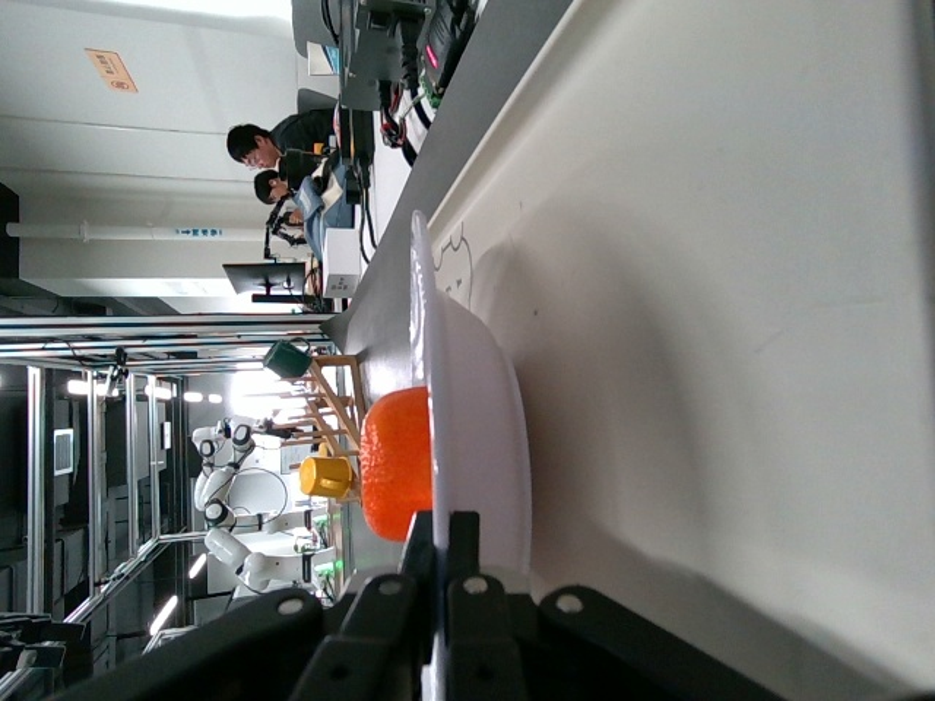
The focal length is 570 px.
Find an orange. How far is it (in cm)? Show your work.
Location: (398, 462)
Endpoints: (395, 392), (395, 541)
Size in the image = 541 − 392 = 149 px
Actual size ≈ 5.8 cm
Distance from the camera = focal length × actual size / size in the image = 570 × 5.8 / 149 = 22.2 cm
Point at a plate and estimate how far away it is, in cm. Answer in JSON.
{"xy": [481, 424], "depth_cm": 17.0}
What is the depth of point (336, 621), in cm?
11.4
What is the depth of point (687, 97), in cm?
13.2
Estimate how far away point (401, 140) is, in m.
0.504
